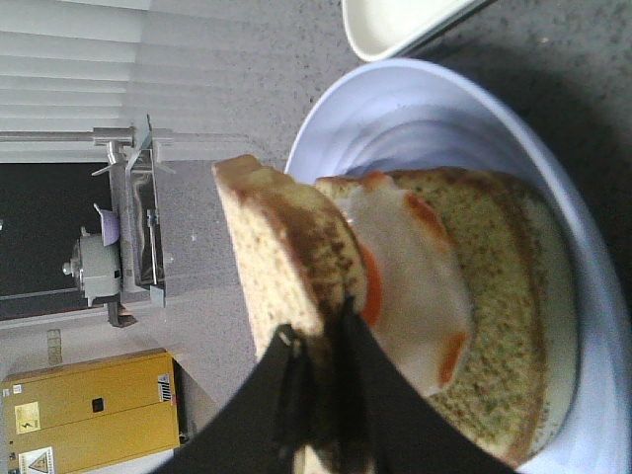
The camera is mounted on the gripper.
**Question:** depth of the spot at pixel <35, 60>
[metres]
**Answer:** 0.999 metres

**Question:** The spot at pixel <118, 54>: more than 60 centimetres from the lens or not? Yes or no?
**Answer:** Yes

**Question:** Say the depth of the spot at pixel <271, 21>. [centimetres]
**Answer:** 37.1 centimetres

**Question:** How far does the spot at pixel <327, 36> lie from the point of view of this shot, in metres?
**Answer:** 0.295 metres

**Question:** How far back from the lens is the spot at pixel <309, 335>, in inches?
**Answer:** 4.0 inches

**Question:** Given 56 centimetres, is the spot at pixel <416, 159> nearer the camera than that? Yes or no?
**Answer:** Yes

